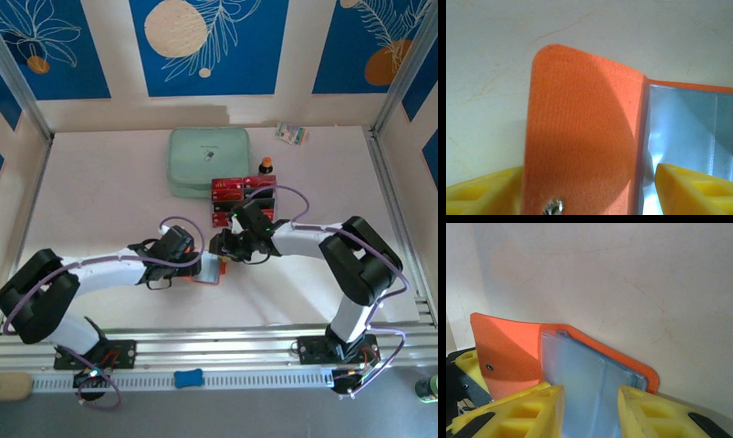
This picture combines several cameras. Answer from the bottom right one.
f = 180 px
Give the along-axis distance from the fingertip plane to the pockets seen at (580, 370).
The pockets seen at (580, 370): 2.5 cm.
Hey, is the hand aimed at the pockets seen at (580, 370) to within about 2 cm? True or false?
true
